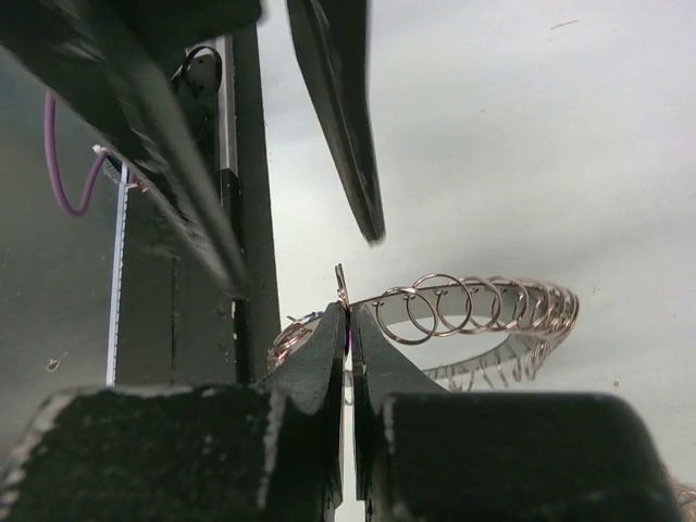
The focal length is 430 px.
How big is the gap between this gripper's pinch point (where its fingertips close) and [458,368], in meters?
0.205

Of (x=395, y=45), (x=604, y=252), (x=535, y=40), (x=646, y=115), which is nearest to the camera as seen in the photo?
(x=604, y=252)

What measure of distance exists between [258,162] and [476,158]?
21.8cm

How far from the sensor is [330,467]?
0.060m

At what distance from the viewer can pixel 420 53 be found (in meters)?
0.434

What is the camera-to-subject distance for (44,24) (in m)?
0.082

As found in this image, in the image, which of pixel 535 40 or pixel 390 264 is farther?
pixel 535 40

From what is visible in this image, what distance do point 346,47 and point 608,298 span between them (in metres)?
0.306

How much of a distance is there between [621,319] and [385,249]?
19.0 centimetres

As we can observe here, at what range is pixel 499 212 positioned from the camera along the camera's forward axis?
362 millimetres

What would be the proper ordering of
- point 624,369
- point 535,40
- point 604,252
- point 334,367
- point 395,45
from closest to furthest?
point 334,367 → point 624,369 → point 604,252 → point 535,40 → point 395,45

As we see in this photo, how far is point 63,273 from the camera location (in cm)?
43.8

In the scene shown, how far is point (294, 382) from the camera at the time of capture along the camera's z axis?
0.262ft

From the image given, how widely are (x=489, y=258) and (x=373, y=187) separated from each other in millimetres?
254

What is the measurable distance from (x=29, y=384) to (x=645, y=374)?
1.735 feet

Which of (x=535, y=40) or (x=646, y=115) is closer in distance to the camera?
(x=646, y=115)

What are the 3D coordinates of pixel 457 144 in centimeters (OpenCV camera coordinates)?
(9.7, -11.0, 39.2)

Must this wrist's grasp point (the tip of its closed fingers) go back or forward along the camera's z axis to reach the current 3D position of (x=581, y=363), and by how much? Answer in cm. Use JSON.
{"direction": "forward", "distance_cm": 16.1}

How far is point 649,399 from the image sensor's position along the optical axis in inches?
11.57

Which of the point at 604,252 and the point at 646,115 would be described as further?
the point at 646,115

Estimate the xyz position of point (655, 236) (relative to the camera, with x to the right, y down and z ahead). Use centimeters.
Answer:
(23.7, -2.1, 32.9)

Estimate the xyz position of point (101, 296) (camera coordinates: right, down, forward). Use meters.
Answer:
(-0.249, 0.032, 0.418)

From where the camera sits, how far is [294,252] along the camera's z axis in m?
0.392

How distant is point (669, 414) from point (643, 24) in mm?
345

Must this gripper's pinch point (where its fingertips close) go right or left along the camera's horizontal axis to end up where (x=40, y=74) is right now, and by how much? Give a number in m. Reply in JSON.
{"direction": "left", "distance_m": 0.063}

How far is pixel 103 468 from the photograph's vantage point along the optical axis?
3.1 cm

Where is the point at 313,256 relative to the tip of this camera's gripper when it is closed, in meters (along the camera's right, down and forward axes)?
(-0.034, -0.024, 0.237)
